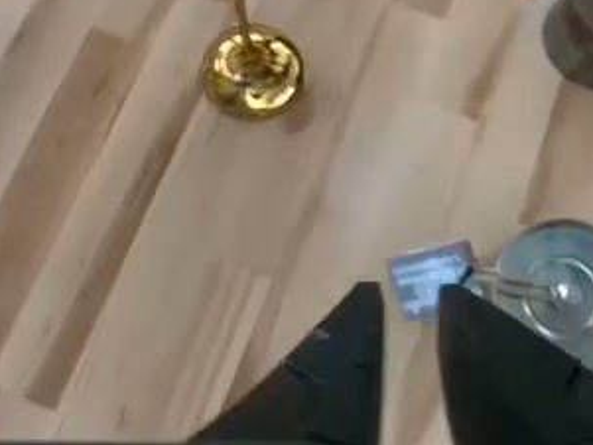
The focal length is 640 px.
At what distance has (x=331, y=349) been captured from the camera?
0.259 ft

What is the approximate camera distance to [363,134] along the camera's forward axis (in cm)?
41.5

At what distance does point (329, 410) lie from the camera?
64mm

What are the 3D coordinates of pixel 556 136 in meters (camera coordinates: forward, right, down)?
(0.411, 0.174, -0.057)

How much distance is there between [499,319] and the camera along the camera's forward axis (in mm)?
87

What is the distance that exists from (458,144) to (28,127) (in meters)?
0.28

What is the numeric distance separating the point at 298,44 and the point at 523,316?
236 mm

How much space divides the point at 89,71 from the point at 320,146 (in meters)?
0.16

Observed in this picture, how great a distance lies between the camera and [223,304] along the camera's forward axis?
392 mm

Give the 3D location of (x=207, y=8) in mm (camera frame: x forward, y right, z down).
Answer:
(437, -60, -146)

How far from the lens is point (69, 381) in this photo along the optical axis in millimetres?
384

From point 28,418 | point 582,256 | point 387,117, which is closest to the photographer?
point 582,256

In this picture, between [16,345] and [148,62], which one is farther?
[148,62]

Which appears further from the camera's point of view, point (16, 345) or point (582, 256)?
point (16, 345)

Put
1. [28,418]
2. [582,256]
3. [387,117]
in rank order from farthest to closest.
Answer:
1. [387,117]
2. [28,418]
3. [582,256]

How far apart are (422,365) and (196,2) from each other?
282 mm

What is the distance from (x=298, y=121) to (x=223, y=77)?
55 millimetres

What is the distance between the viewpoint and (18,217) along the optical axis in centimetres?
40.7

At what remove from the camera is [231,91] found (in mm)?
412

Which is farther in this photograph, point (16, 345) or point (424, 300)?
point (16, 345)

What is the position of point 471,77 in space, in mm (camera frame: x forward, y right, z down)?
(422, 119, -98)

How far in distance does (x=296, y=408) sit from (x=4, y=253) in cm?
38.0

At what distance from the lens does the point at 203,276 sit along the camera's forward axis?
0.40m
